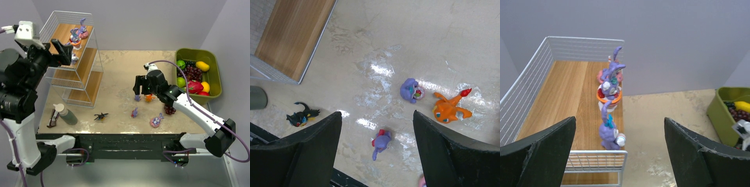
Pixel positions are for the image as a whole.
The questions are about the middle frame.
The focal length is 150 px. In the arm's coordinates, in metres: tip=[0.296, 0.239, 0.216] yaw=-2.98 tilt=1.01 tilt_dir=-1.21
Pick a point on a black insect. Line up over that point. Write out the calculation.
Black insect: at (302, 115)
Spot straight below the gripper: (404, 112)
Error right in the image ≈ -0.236 m
Error up in the image ≈ -0.010 m
Image right, in the arm's axes = (cos(yaw), sin(yaw)) = (cos(-2.98), sin(-2.98)) = (-0.987, -0.161)
Image up, in the arm's axes = (-sin(yaw), cos(yaw)) = (0.161, -0.987)
Move = error right × image right + error up × image up = -0.236 × (-0.987, -0.161) + (-0.010) × (0.161, -0.987) = (0.231, 0.048) m
Target = tip + move = (0.296, 0.239) + (0.231, 0.048) = (0.527, 0.287) m
Length of the move = √(0.231² + 0.048²) = 0.236 m
Lined up to begin with (within 0.02 m)? 0.236 ≥ 0.02, so no
